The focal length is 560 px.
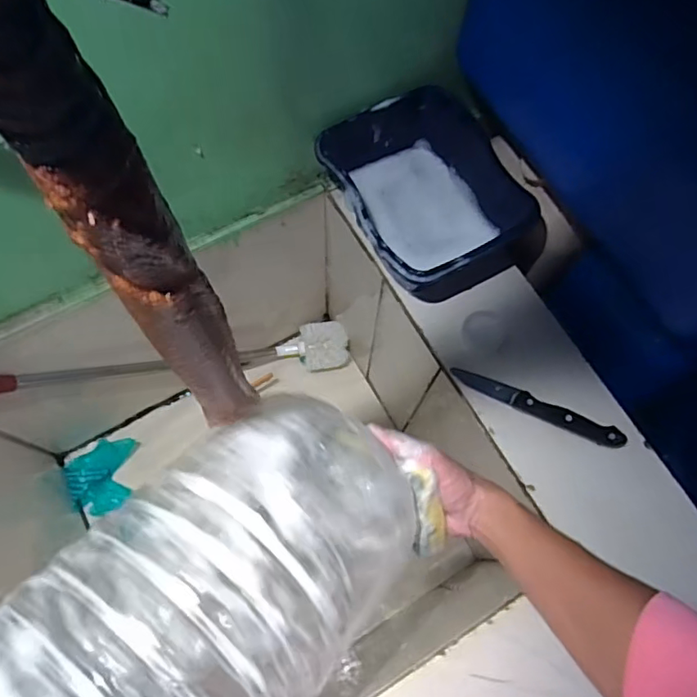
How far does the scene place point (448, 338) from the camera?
591mm

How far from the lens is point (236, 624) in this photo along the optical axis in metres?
0.327

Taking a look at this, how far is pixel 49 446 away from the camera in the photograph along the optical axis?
855mm

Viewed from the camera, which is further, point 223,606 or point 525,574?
point 525,574

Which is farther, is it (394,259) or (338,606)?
(394,259)

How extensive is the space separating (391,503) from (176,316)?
305 mm

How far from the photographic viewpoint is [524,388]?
0.583 meters

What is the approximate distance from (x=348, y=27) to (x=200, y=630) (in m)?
0.493

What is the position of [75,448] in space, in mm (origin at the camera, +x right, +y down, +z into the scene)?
(-426, 157, 883)

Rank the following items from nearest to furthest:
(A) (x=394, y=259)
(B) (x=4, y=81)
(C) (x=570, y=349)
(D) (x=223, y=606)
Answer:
1. (B) (x=4, y=81)
2. (D) (x=223, y=606)
3. (A) (x=394, y=259)
4. (C) (x=570, y=349)

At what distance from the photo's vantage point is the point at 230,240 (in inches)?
24.96

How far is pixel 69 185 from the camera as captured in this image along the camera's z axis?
162mm

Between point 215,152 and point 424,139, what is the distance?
0.815 feet

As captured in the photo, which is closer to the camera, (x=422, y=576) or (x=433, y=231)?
(x=433, y=231)

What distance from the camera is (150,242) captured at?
19.8 centimetres

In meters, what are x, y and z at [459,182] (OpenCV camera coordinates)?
(0.125, -0.187, 0.629)

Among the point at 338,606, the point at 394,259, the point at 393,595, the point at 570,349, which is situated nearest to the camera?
the point at 338,606

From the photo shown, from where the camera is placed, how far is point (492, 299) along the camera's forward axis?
0.594 m

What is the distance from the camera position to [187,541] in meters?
0.345

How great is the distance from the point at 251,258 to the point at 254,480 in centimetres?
62.5

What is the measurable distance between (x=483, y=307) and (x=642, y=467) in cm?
22.1

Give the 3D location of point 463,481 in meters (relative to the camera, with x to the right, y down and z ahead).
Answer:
(0.097, 0.112, 0.472)

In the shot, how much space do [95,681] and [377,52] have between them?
1.800 feet
